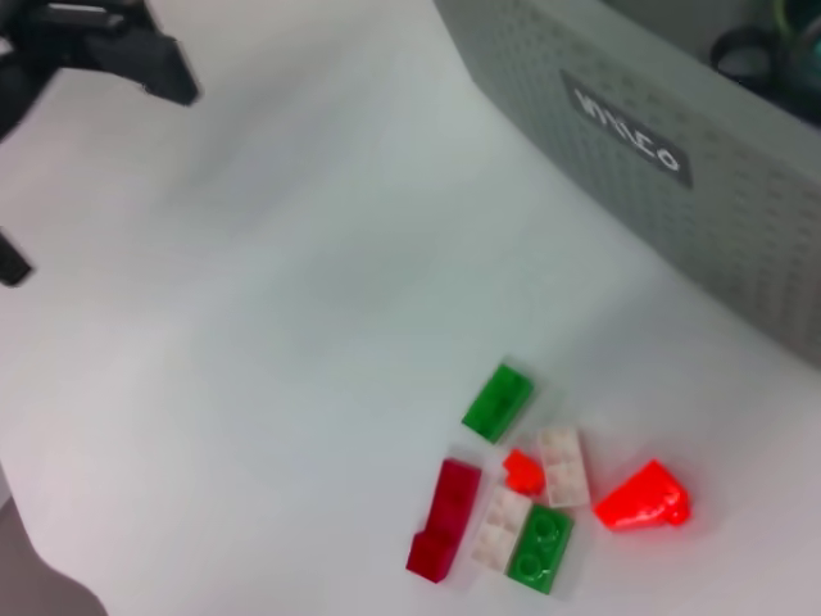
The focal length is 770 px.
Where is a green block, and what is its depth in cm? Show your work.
Position in the image: (497, 404)
Edge pixels: (479, 433), (518, 374)
Size in the image = √((518 − 479)² + (433 − 374)²) = 71 px
Actual size ≈ 3.0 cm
Depth = focal length × actual size ÷ size in the image = 770 × 3.0 ÷ 71 = 32.5 cm
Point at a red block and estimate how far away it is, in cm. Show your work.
Position in the image: (651, 499)
Edge pixels: (619, 531), (678, 483)
Size in the image = √((678 − 619)² + (531 − 483)²) = 76 px
Actual size ≈ 2.9 cm
Depth = focal length × actual size ÷ size in the image = 770 × 2.9 ÷ 76 = 29.4 cm
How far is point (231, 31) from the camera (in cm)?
50.0
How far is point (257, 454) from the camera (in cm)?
37.7
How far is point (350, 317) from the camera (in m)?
0.39
